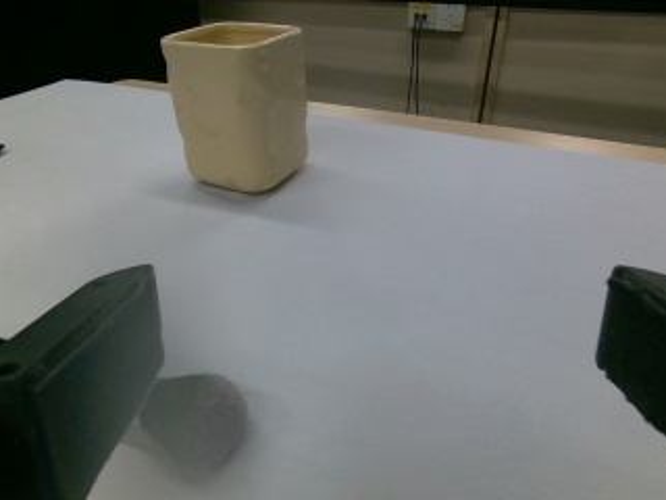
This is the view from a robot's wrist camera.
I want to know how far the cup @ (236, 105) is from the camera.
Roughly 12.0 in
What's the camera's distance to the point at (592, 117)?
Roughly 54.1 in
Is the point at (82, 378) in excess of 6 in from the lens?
No
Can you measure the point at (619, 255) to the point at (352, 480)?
Roughly 8.7 in
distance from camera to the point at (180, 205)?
Roughly 13.4 in
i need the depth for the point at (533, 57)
Roughly 53.1 in
